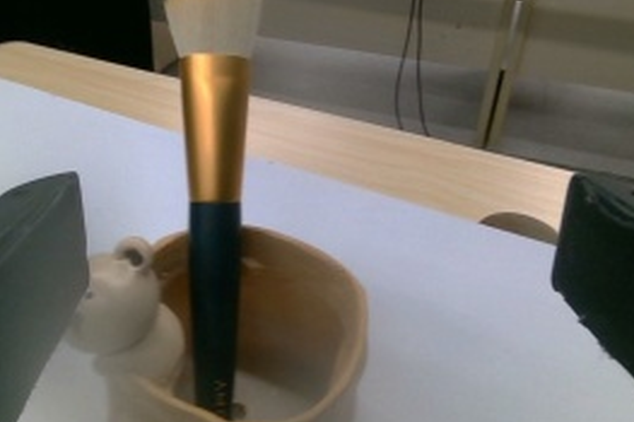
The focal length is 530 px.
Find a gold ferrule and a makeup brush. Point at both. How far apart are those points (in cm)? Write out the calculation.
Gold ferrule: pixel (213, 73), depth ≈ 16.3 cm
Makeup brush: pixel (213, 1), depth ≈ 16.2 cm
Difference in the image plane ≈ 2.2 cm
Depth difference = 16.3 - 16.2 = 0.1 cm
Total distance = √(difference in the image plane² + depth difference²) = √(2.2² + 0.1²) = 2.2 cm
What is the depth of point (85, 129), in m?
0.378
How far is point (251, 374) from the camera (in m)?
0.211
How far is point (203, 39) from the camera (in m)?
0.162
